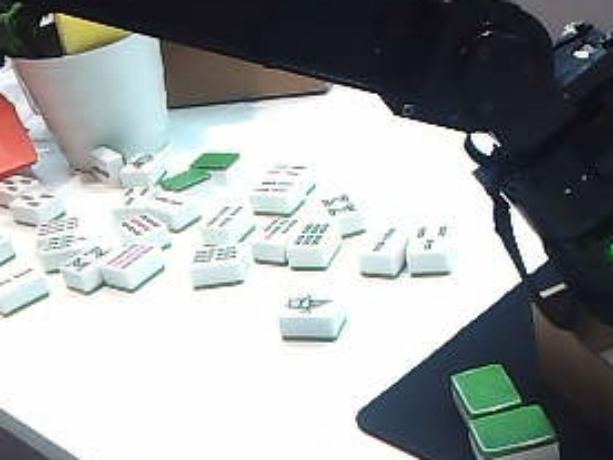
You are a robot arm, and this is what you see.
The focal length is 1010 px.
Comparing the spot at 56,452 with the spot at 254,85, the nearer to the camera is the spot at 56,452.
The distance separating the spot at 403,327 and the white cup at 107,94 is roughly 18.9 inches.
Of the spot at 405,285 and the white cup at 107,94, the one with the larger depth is the white cup at 107,94.
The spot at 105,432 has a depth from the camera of 27.0 inches.
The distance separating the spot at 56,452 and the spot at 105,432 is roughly 1.5 inches.
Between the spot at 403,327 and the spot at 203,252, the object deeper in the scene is the spot at 203,252.
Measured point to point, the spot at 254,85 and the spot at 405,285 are 19.3 inches apart.
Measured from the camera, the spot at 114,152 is 42.1 inches away.
